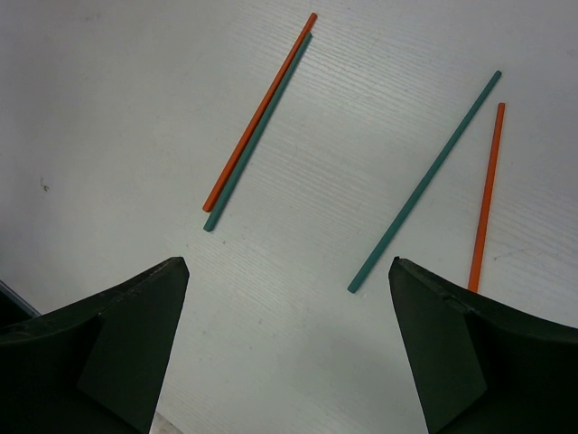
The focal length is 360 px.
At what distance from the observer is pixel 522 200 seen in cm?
23.9

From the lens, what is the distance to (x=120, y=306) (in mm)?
93

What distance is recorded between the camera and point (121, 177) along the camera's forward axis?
35.6 centimetres

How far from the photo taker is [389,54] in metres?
0.263

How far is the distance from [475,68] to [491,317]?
0.730 feet

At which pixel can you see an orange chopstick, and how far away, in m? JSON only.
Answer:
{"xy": [260, 109], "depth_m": 0.299}

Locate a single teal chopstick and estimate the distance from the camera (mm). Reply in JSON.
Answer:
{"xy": [424, 181], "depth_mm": 257}

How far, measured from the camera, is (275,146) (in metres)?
0.298

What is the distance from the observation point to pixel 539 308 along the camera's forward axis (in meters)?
0.238

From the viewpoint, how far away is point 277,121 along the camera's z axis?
0.296 m

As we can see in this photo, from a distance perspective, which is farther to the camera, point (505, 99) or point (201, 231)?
point (201, 231)

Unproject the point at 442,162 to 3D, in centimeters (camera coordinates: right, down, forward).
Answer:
(11.3, -3.8, 25.5)

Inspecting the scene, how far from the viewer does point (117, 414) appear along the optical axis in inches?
3.59

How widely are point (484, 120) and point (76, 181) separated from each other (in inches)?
15.23

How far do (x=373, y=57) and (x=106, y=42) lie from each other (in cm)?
26.8

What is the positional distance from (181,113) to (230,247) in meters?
0.131

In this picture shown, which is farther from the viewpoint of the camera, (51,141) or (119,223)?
(51,141)

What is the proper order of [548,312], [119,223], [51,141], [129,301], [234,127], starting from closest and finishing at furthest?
[129,301] → [548,312] → [234,127] → [119,223] → [51,141]

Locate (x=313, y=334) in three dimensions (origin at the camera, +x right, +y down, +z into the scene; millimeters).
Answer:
(23, 99, 295)
